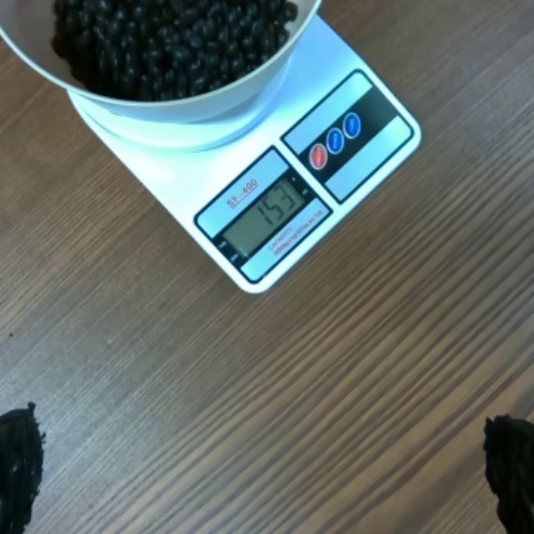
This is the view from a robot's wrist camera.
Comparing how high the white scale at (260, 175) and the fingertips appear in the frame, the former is higher.
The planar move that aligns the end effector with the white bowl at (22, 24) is 12.5 cm to the left and 7.7 cm up.
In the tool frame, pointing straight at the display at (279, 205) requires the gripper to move down.
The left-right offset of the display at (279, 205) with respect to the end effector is 0.2 cm to the right.
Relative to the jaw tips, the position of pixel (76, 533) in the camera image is lower.
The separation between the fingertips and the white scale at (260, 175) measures 21.7 cm.
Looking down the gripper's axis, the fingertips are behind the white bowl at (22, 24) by 19.3 cm.
